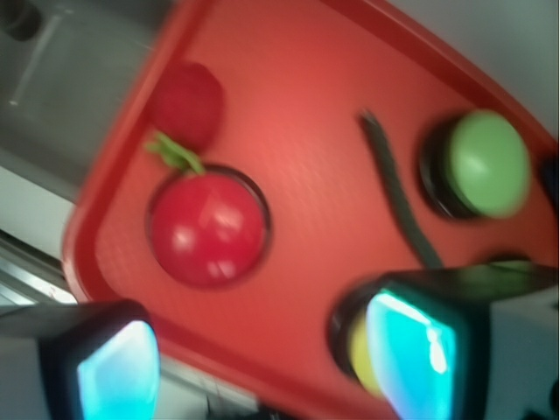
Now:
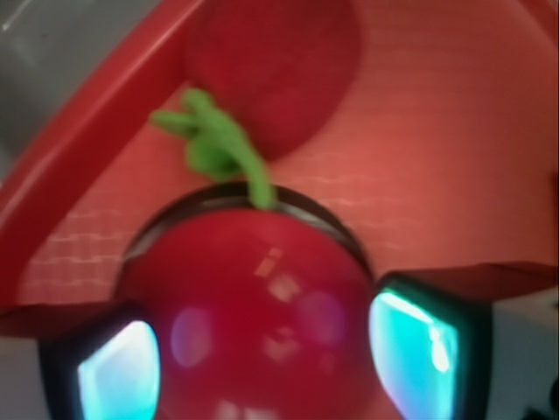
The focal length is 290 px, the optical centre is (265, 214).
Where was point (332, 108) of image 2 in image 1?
[214, 125]
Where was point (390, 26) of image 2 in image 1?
[243, 67]
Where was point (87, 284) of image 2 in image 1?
[131, 231]
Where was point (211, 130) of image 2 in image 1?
[169, 147]
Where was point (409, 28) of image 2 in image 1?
[253, 64]
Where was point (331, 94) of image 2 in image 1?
[210, 121]
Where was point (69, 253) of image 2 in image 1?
[118, 219]
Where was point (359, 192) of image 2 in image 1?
[247, 155]
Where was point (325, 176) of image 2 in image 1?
[228, 151]
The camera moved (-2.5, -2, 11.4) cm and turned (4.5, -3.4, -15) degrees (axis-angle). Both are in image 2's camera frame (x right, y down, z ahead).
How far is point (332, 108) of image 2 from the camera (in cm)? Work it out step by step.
In image 1: (214, 125)
Lens distortion: small
With the camera's turn undone = (214, 125) rotated by (-4.5, 3.4, 15) degrees = (253, 142)
Shift in x = 253 - 332 = -79 px
Pixels from centre = 253 - 265 = -12 px
Depth = (focal length * move right - pixels from centre * move ahead) / shift = (290 * (-2.5) - (-12) * 11.4) / (-79) = (-725 - (-136.8)) / (-79) = -588.2 / (-79) = 7.4 cm
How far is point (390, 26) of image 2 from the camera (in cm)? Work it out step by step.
In image 1: (243, 67)
Lens distortion: too large to triangulate
Estimated depth ≈ 10.5 cm
